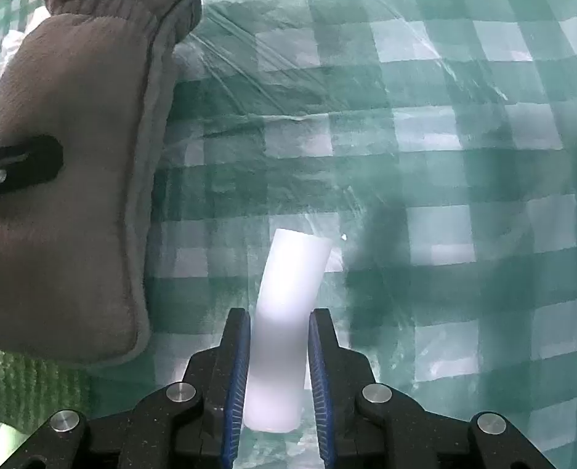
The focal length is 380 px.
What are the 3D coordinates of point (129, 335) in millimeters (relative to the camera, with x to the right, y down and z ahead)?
(-77, 50, 170)

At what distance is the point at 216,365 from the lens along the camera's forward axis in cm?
8.9

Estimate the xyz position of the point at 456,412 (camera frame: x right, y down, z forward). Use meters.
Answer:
(0.088, 0.093, 0.170)

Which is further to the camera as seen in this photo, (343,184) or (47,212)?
(343,184)

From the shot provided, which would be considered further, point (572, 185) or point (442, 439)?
point (572, 185)

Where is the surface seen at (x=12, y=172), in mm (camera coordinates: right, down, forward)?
(-101, -22, 111)

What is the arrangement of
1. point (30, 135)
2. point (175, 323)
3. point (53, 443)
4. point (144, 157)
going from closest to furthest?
point (53, 443), point (30, 135), point (144, 157), point (175, 323)

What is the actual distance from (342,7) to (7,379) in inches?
11.76

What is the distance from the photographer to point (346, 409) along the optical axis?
0.075m

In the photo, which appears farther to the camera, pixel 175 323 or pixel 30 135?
pixel 175 323

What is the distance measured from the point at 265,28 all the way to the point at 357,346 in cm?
18.8

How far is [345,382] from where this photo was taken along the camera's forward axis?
0.084m

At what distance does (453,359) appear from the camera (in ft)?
0.569

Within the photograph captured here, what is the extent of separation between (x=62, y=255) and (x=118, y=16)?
11.2cm

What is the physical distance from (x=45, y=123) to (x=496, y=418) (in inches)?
7.09

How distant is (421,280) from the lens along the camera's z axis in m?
0.180

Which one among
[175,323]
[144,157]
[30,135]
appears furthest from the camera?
[175,323]

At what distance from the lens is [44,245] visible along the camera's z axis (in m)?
0.141

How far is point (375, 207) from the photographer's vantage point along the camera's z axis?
0.614 ft

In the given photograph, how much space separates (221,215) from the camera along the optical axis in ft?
0.643

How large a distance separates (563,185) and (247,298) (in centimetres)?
18.7

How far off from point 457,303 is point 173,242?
0.152 metres

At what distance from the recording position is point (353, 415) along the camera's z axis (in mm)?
74
